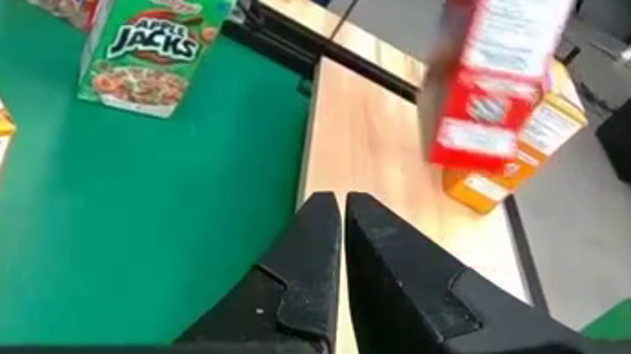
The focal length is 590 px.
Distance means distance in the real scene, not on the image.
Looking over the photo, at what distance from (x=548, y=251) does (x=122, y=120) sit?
215.3 cm

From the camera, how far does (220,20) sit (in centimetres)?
40.0

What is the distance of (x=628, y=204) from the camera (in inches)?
118.30

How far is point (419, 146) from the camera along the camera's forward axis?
54.3cm

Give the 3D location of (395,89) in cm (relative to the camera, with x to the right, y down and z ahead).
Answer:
(9.0, -10.0, 67.1)

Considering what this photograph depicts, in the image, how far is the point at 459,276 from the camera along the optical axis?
7.5cm

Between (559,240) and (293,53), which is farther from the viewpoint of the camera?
(559,240)

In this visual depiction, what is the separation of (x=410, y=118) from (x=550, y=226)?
6.816ft

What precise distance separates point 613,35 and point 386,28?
2.465 meters

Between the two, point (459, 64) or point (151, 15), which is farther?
point (151, 15)

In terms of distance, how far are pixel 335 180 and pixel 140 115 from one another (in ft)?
0.514

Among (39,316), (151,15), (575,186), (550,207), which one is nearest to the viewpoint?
(39,316)

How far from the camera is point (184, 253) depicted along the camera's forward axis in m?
0.388

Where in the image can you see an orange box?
[526, 146]

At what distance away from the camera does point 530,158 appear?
1.555 feet

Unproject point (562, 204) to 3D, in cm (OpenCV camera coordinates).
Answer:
(107.8, 11.4, 264.9)

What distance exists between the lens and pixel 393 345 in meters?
0.076

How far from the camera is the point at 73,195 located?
1.216 feet
